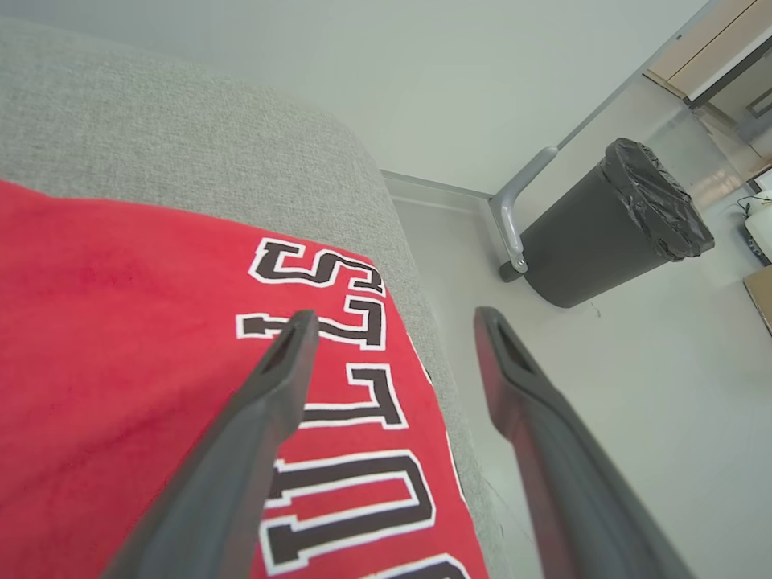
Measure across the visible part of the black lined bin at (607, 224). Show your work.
Physical size ≈ 34.8 cm
Opposite edges: (527, 269), (679, 185)
Size in pixels = √((679 - 527)² + (269 - 185)²) = 174 px
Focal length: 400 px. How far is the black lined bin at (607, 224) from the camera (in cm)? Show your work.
Depth = focal length · physical size / size in pixels = 400 · 34.8 / 174 = 80.0 cm
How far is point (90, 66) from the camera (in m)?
0.22
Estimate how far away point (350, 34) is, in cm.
52.5
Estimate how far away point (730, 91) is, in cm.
302.6
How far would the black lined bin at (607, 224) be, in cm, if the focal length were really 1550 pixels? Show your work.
Depth = focal length · physical size / size in pixels = 1550 · 34.8 / 174 = 310.0 cm
